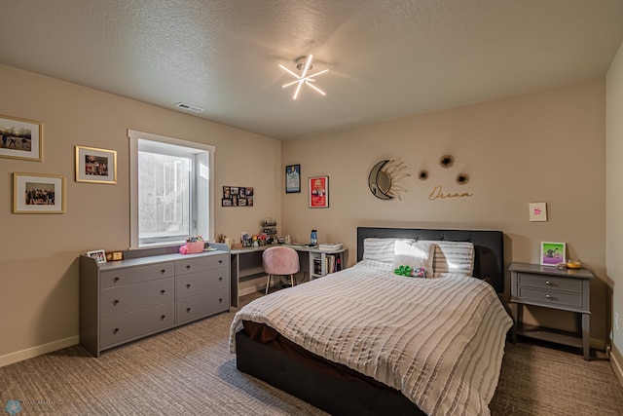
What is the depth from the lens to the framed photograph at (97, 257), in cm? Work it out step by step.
Edge pixels: (86, 255), (105, 255)
Real span parallel to the image plane: about 19.5 cm
Apparent span = 105 - 86 = 19 px
Focal length: about 290 px
Depth = focal length * real span / apparent span = 290 * 19.5 / 19 = 297.6 cm
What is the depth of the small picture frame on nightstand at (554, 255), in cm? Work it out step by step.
Edge pixels: (540, 253), (566, 253)
Real span parallel to the image plane: about 25.7 cm
Apparent span = 566 - 540 = 26 px
Depth = focal length * real span / apparent span = 290 * 25.7 / 26 = 286.7 cm
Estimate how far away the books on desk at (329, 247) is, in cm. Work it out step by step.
Edge pixels: (318, 247), (342, 247)
Real span parallel to the image plane: about 35.1 cm
Apparent span = 342 - 318 = 24 px
Depth = focal length * real span / apparent span = 290 * 35.1 / 24 = 424.1 cm
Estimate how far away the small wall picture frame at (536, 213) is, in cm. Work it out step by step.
Edge pixels: (538, 202), (538, 221)
Real span parallel to the image plane: about 20.5 cm
Apparent span = 221 - 202 = 19 px
Depth = focal length * real span / apparent span = 290 * 20.5 / 19 = 312.9 cm
